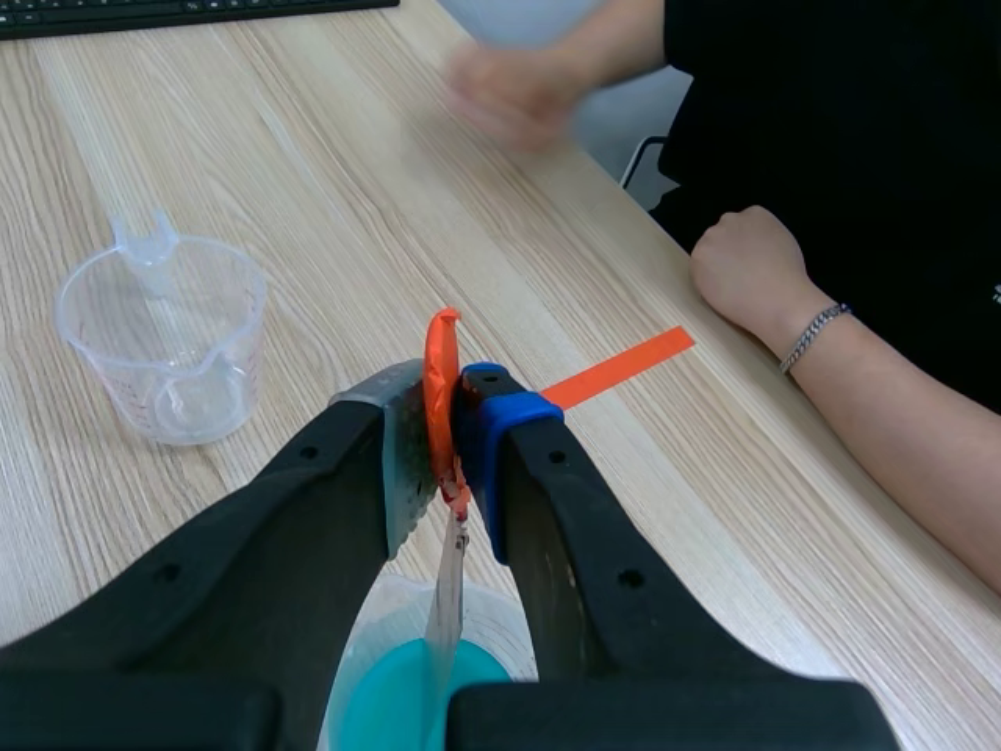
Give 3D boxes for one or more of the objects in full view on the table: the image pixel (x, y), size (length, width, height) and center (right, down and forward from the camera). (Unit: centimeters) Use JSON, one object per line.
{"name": "clear plastic measuring cup", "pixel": [171, 324], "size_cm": [10.3, 8.9, 9.3], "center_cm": [-17.4, -2.1, 33.8]}

